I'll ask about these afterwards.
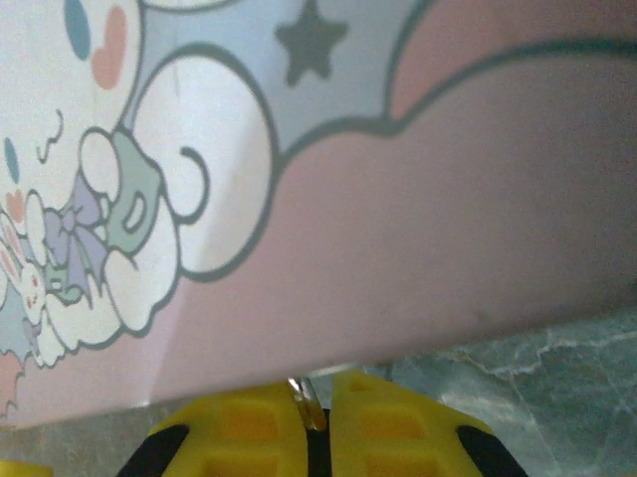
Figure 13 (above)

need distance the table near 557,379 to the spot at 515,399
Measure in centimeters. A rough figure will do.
Approx. 1 cm
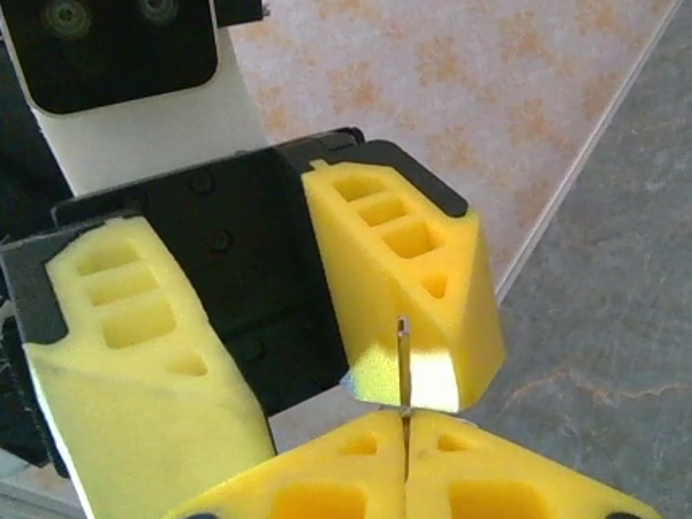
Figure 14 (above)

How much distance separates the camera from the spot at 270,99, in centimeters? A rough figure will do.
Approx. 63 cm
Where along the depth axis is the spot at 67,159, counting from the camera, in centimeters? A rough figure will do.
Approx. 15 cm
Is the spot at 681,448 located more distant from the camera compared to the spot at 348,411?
No
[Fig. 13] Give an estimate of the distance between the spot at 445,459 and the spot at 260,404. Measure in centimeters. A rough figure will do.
Approx. 3 cm
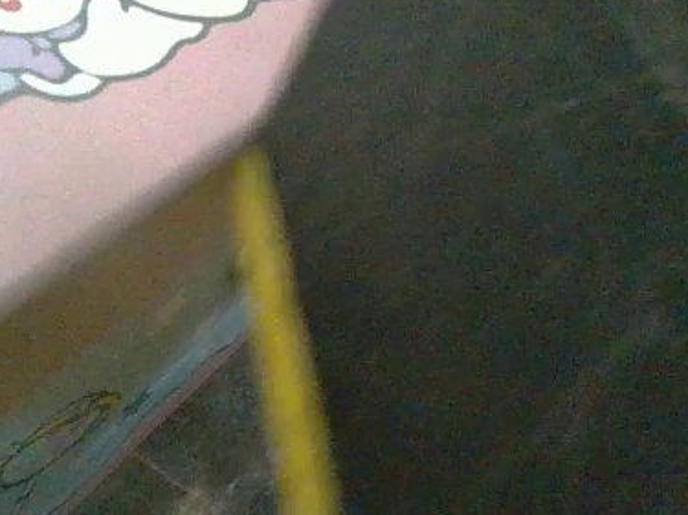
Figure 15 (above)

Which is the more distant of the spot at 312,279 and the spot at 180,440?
The spot at 180,440
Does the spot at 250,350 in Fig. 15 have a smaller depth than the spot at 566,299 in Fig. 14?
Yes
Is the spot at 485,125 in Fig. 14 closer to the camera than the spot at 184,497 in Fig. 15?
No
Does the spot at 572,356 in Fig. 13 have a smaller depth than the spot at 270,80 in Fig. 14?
Yes
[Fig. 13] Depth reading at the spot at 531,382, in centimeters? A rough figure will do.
Approx. 9 cm
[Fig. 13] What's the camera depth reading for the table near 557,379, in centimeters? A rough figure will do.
Approx. 9 cm
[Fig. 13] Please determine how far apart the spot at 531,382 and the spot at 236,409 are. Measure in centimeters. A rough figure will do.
Approx. 7 cm
